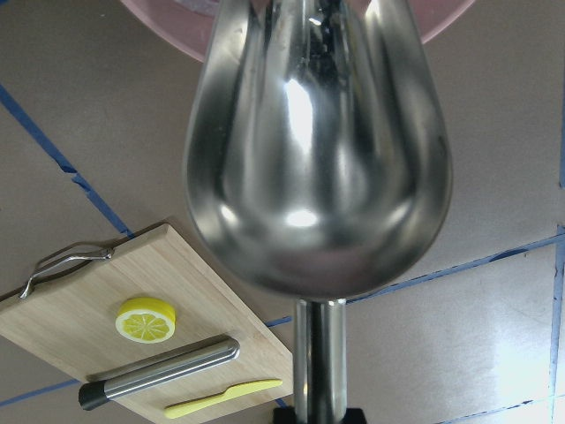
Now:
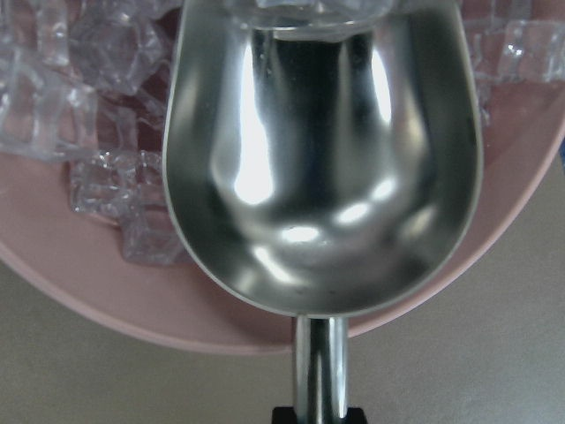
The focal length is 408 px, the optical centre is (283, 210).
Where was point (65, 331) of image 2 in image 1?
[130, 89]
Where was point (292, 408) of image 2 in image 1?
on the gripper
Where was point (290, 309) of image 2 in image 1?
moved
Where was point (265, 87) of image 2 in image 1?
out of view
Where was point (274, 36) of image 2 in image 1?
out of view
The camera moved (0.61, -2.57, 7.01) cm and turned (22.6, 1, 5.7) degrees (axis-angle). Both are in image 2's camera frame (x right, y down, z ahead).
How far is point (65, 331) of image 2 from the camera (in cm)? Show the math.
In image 1: (130, 89)
Lens distortion: small
With the camera's turn undone = (130, 89) rotated by (-22.6, -1, -5.7) degrees = (123, 269)
Shift in y = 269 − 331 = -62 px
Pixels from centre = 269 − 210 = 59 px
Depth = (focal length × move down − pixels from centre × move ahead) / shift = (408 × (-2.57) − 59 × 7.01) / (-62) = (-1048.56 − 413.59) / (-62) = -1462.15 / (-62) = 23.6 cm
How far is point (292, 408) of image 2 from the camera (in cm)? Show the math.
In image 1: it moves with the camera, so can't triangulate
Depth ≈ 12.5 cm
